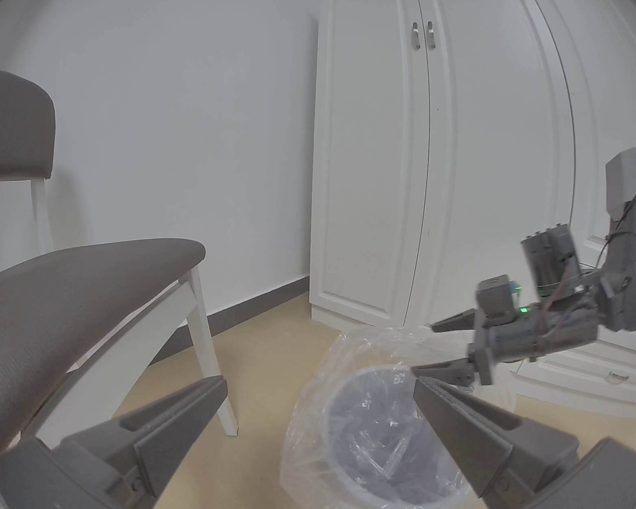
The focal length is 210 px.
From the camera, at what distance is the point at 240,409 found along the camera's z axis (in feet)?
1.401

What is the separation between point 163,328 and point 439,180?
65.3 centimetres

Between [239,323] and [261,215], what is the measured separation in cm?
46.3

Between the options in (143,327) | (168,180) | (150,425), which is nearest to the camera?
(150,425)

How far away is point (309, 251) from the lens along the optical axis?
113.5 cm

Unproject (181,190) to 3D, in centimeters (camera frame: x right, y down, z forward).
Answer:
(-42.0, -20.7, 57.2)

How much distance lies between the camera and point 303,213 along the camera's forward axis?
1046mm

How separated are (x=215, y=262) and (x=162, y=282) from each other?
0.593 metres

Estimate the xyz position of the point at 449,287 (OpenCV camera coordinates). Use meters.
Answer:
(0.376, 0.086, 0.534)

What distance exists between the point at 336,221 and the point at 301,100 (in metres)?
0.645

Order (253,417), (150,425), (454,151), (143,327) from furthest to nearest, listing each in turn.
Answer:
(454,151), (253,417), (143,327), (150,425)

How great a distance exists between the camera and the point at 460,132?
448 millimetres

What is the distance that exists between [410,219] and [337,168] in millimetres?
296

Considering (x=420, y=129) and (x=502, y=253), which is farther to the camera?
(x=420, y=129)

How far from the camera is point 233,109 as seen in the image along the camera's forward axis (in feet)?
2.108

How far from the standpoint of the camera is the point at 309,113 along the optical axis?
0.934 m

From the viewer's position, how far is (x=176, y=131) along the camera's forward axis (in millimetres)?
516

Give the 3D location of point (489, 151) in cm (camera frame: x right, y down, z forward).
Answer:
(43.2, -27.5, 41.4)

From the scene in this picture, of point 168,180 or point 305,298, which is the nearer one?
point 168,180

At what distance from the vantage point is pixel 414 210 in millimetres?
564

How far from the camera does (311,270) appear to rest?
83.4cm

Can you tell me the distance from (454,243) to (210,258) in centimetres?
77.3
